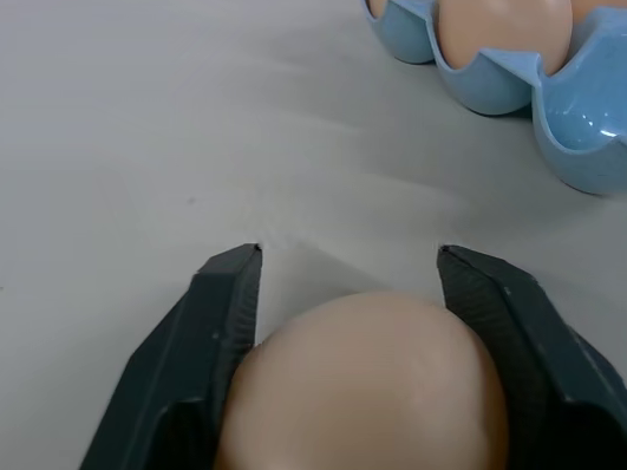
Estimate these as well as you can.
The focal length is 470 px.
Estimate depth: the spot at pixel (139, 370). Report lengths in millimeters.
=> I'd estimate 62 mm.
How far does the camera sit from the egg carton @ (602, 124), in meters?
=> Roughly 0.140 m.
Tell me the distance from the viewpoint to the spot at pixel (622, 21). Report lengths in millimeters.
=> Roughly 138 mm from the viewpoint.
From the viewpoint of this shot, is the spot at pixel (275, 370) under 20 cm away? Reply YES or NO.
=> YES.
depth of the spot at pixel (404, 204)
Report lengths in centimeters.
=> About 13.4 cm from the camera.
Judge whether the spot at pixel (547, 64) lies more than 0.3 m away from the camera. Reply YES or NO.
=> NO.
